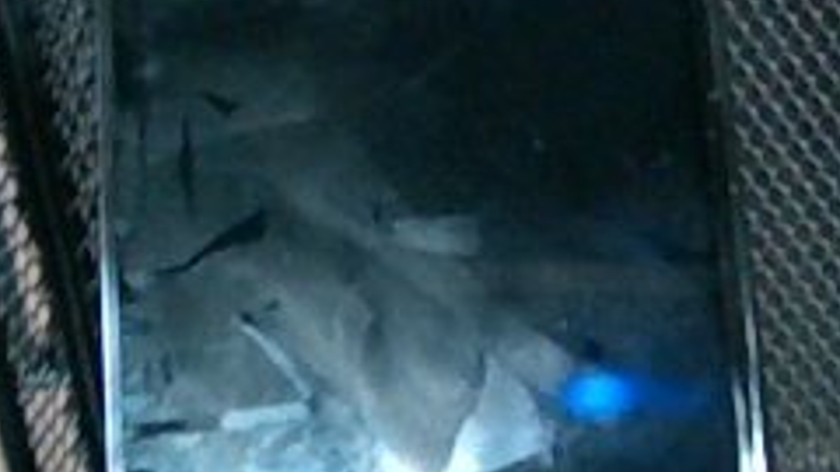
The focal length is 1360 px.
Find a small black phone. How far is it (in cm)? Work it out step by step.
Pixel: (425, 291)
Edges: (107, 168), (720, 113)
Span in the image = √((720 - 107)² + (168 - 113)²) = 615 px
Actual span ≈ 7.0 cm
Distance = focal length · actual span / span in the image = 1360 · 7.0 / 615 = 15.5 cm
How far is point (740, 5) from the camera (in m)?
0.30
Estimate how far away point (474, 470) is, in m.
0.15
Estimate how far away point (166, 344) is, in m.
0.15
